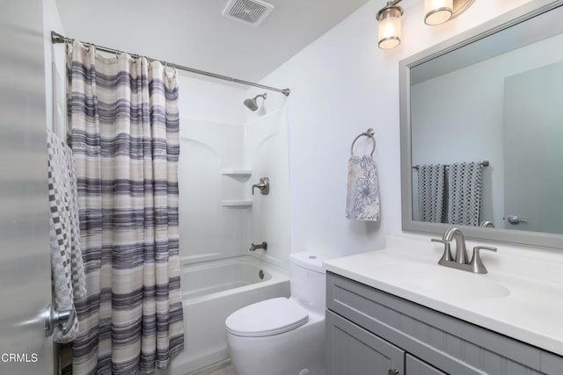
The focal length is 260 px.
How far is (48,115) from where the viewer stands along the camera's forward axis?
4.28ft

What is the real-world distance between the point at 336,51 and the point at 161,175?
147cm

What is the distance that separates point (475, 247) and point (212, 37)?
208 cm

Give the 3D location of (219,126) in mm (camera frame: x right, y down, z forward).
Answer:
(-676, -662, 2857)

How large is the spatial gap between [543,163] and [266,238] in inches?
83.8

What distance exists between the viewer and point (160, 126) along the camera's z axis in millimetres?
1729

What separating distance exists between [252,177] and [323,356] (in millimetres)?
1864

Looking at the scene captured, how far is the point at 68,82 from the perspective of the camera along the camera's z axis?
1.53 m

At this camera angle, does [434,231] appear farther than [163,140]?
No

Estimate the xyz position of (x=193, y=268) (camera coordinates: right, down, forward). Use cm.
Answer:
(-90, 83, 269)

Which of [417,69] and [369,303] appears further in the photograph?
[417,69]

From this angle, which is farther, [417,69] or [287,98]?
[287,98]

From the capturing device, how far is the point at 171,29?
6.03 ft

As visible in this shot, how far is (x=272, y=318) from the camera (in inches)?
60.3

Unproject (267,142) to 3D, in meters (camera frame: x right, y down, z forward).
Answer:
(-0.14, -0.46, 2.66)

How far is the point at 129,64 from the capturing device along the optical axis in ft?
5.50

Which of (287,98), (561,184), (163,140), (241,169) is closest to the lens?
(561,184)

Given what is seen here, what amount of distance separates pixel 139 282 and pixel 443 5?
7.12ft

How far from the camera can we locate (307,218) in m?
2.13

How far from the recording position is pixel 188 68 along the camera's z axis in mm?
1837

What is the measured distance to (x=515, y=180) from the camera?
42.7 inches

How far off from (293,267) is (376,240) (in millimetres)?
599

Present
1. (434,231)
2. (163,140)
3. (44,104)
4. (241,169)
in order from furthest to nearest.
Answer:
(241,169) > (163,140) > (434,231) > (44,104)
